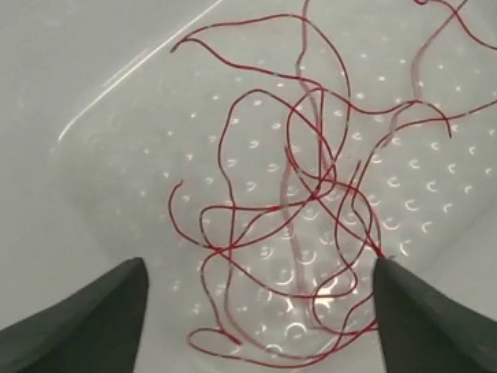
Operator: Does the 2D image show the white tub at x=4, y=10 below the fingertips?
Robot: No.
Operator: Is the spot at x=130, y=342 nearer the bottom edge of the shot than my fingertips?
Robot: Yes.
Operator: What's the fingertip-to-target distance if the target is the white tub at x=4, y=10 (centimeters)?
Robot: 15.7 cm.
